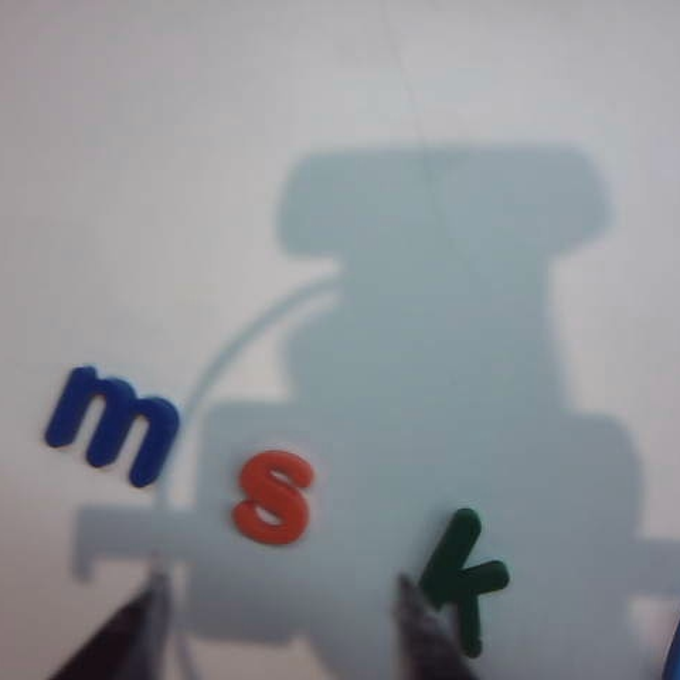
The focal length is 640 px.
Tip to tip, the orange-red letter measures about 1 inch.
From the lens, the orange-red letter is about 7 inches away.
